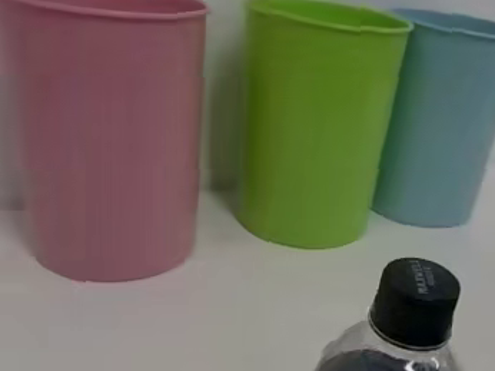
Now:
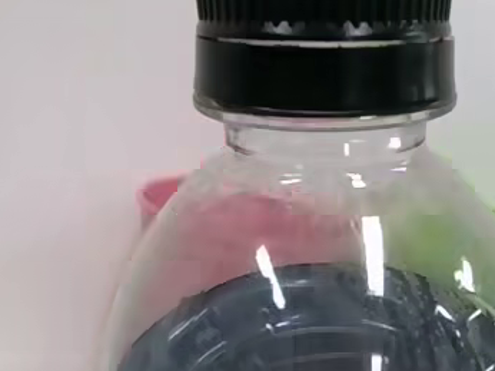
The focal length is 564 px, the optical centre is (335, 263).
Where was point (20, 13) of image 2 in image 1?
out of view
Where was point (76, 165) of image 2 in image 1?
out of view
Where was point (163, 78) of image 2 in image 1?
out of view
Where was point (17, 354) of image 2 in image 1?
out of view
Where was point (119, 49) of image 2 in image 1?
out of view
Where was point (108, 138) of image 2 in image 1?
out of view
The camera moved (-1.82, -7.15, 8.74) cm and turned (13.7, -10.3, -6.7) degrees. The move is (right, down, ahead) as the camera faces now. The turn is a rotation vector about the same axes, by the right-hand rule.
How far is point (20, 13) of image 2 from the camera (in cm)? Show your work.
In image 1: out of view, so can't triangulate
Estimated depth ≈ 40.7 cm
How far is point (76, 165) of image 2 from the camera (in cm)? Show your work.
In image 1: out of view, so can't triangulate
Estimated depth ≈ 45.5 cm
